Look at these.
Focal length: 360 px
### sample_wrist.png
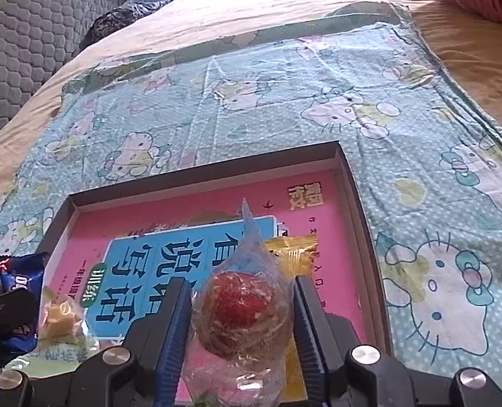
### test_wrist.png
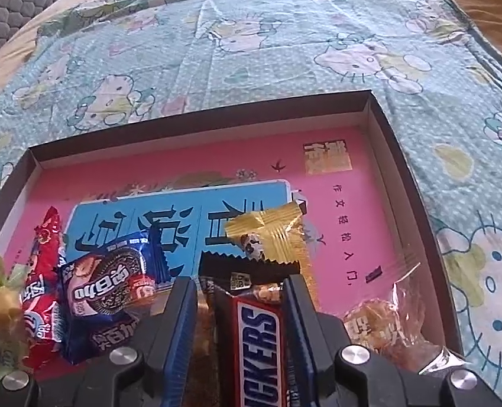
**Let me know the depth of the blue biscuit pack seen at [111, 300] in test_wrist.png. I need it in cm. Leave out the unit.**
17.5

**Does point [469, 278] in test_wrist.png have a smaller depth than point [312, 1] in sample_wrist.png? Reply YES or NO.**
YES

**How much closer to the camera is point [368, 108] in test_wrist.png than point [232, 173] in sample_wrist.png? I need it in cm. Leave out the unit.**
10.2

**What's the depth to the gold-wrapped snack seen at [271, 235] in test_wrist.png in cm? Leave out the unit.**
17.6

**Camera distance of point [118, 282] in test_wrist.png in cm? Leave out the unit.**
18.2

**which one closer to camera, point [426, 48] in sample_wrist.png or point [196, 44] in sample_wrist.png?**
point [426, 48] in sample_wrist.png

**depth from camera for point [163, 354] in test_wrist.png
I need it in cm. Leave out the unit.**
8.1

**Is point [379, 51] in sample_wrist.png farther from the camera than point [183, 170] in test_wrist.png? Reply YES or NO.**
YES

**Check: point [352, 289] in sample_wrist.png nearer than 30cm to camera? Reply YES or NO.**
YES

